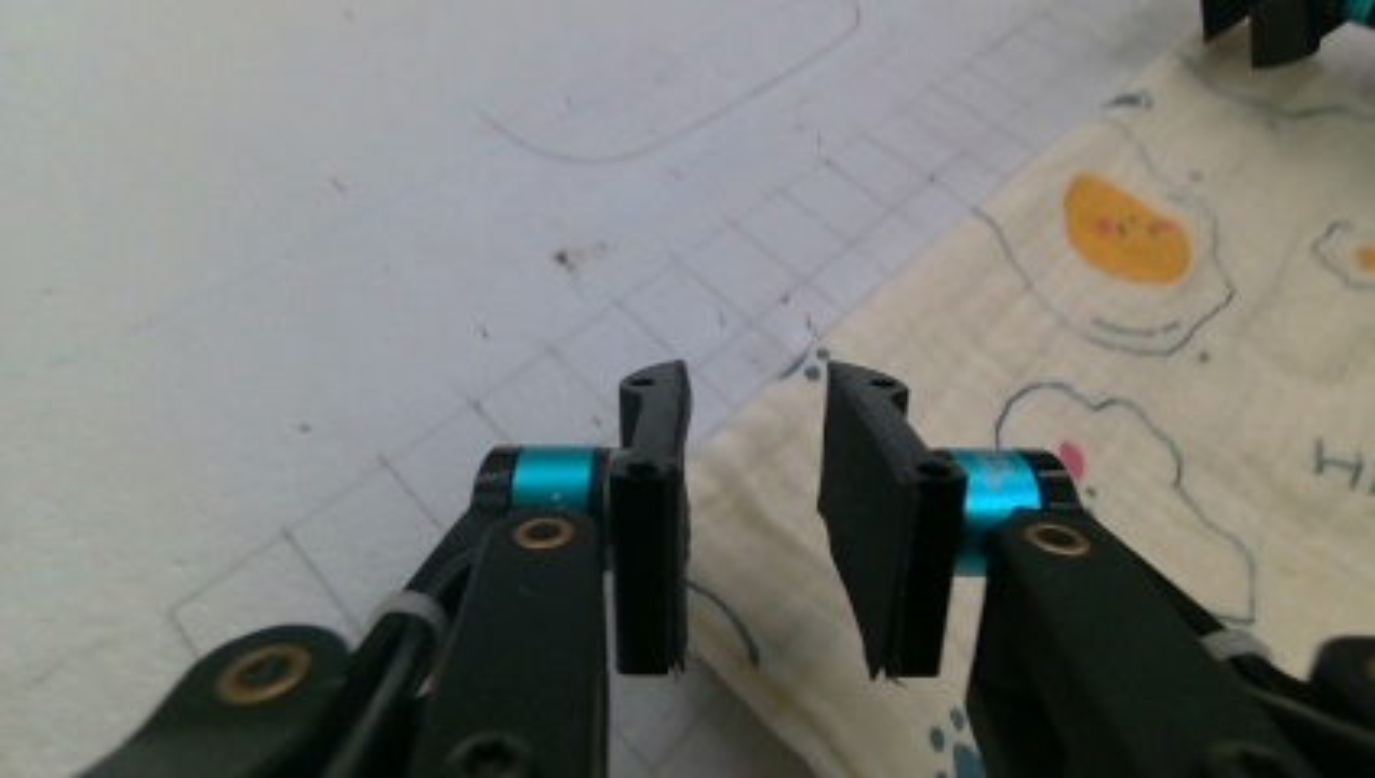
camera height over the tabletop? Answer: The camera is at 12.4 centimeters.
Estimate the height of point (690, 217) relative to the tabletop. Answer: Its height is 0.0 centimeters.
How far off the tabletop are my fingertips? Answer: The tips are 2.7 centimeters up.
